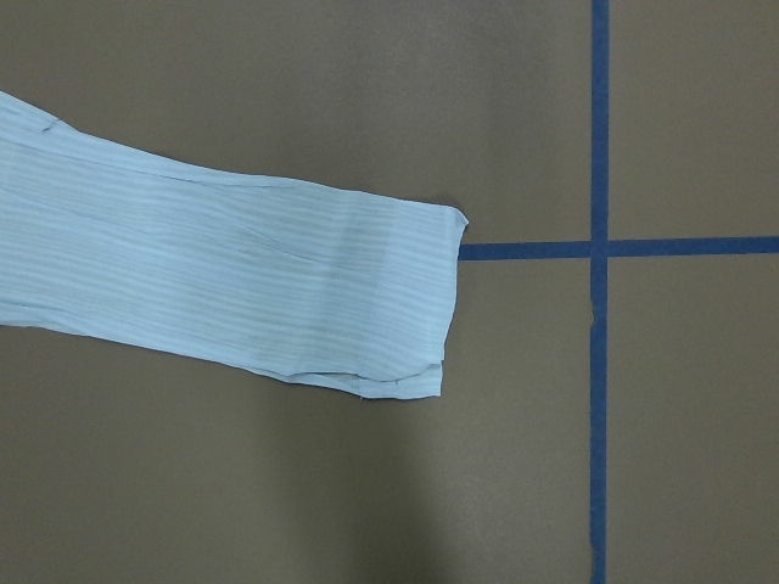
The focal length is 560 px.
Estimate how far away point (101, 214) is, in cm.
35.8
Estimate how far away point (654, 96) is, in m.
0.33
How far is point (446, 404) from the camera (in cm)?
34.8
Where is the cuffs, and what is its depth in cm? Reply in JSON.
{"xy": [420, 292], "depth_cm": 34.1}
